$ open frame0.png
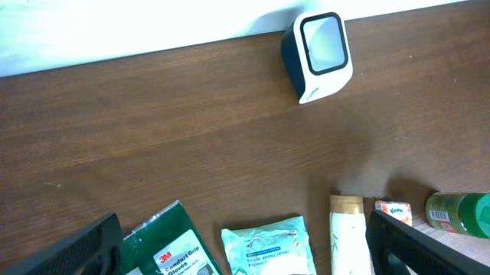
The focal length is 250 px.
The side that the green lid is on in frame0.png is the right.
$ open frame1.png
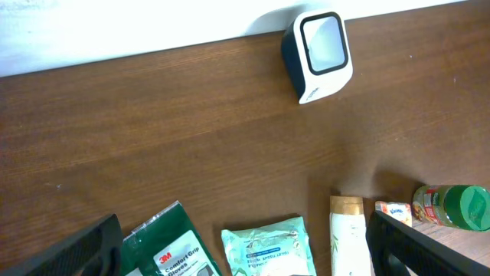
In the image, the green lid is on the right.
